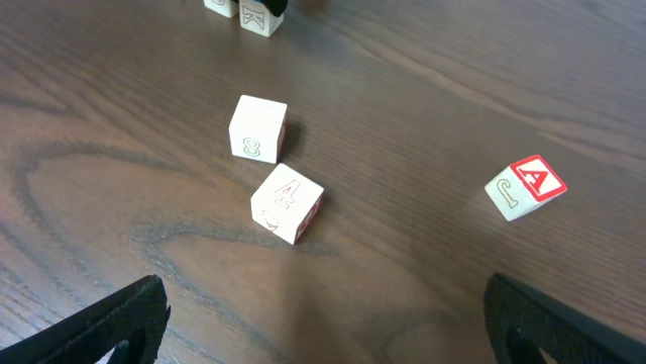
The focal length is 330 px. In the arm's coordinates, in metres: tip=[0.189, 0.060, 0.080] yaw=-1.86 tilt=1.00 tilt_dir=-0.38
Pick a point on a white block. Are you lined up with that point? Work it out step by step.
White block: pixel (286, 200)
Where the gripper would land, going straight down: (296, 338)
Error right in the image ≈ -0.011 m
Error up in the image ≈ 0.062 m
Image right, in the arm's axes = (cos(yaw), sin(yaw)) = (cos(-1.86), sin(-1.86)) = (-0.285, -0.958)
Image up, in the arm's axes = (-sin(yaw), cos(yaw)) = (0.958, -0.285)
Move = error right * image right + error up * image up = -0.011 * (-0.285, -0.958) + 0.062 * (0.958, -0.285) = (0.063, -0.007) m
Goal = tip + move = (0.189, 0.060) + (0.063, -0.007) = (0.252, 0.053) m
Distance to move = sqrt(0.063^2 + (-0.007)^2) = 0.063 m
Lined up (within 0.02 m)? 0.063 >= 0.02, so no
